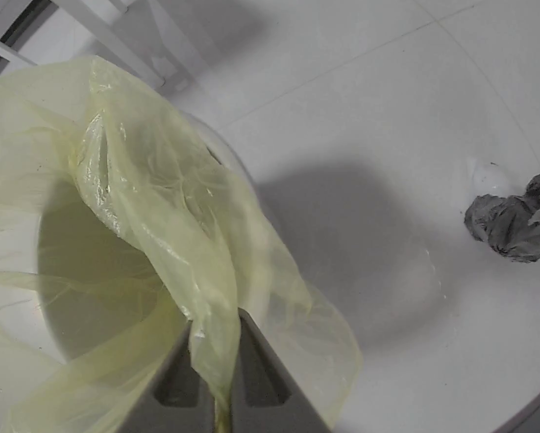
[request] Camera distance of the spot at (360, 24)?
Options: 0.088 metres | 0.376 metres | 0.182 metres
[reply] 0.376 metres
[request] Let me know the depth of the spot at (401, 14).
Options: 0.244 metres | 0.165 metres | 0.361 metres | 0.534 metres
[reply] 0.361 metres
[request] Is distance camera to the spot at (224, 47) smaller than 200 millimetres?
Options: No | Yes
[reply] No
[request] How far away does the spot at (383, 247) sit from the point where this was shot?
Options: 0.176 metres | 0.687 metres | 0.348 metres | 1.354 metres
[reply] 0.348 metres
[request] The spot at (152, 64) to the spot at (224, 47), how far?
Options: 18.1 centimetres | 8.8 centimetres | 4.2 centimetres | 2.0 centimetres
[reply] 18.1 centimetres
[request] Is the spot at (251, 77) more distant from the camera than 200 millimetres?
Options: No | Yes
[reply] Yes
